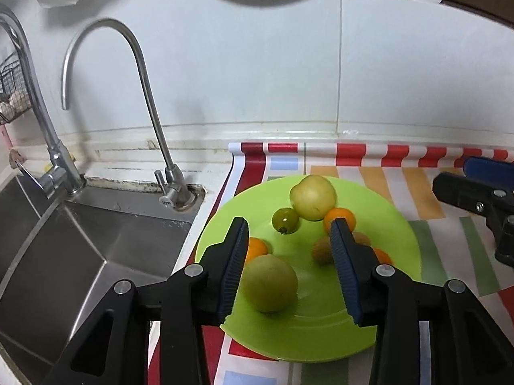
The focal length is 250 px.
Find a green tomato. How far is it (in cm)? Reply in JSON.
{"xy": [285, 220], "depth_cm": 24.8}
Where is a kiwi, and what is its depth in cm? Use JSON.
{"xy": [323, 249], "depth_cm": 21.9}
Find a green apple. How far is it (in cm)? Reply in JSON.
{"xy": [269, 284], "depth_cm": 17.1}
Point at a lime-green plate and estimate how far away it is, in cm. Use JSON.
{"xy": [377, 214], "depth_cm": 26.2}
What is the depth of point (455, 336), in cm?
4.3
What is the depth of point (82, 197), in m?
0.338
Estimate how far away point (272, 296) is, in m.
0.169
